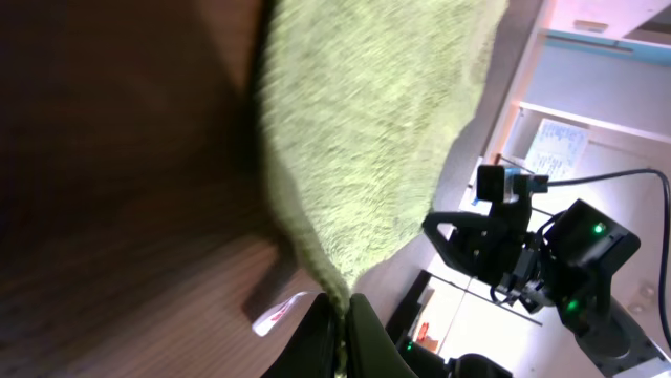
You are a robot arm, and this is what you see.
Operator: camera to the cloth located at (366, 126) distance pls
A rough figure will do.
Robot: roughly 14 centimetres
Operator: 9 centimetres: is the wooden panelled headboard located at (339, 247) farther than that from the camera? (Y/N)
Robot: not found
Operator: please estimate depth for the spot at pixel (473, 245)
A rough figure will do.
Robot: roughly 35 centimetres
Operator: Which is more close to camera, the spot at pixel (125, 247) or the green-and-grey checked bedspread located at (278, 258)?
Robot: no green-and-grey checked bedspread visible
